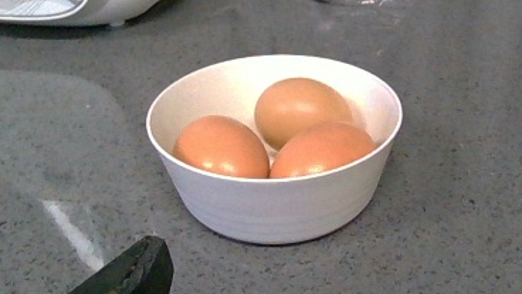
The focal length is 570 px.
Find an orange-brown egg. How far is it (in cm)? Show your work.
Position in the image: (221, 145)
Opposite edges: (180, 135), (267, 156)
Size in the image = √((267 − 180)² + (156 − 135)²) = 89 px
Actual size ≈ 4.0 cm
Distance from the camera = focal length × actual size ÷ size in the image = 570 × 4.0 ÷ 89 = 25.6 cm
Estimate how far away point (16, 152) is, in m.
0.31
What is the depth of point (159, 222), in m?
0.27
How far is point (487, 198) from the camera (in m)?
0.29
